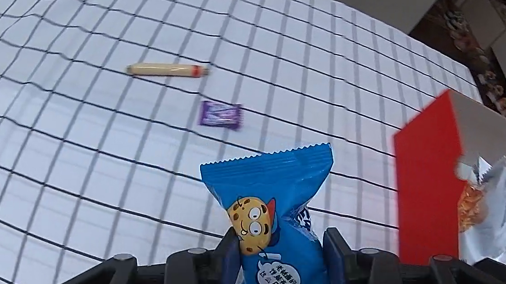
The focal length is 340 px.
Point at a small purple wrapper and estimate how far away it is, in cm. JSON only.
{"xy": [215, 113], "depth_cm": 34.2}
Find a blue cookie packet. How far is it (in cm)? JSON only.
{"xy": [265, 192], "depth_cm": 13.6}
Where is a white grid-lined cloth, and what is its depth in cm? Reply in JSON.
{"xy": [62, 162], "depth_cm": 26.5}
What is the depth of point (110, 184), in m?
0.275
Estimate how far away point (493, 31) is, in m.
2.220
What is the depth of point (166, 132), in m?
0.320
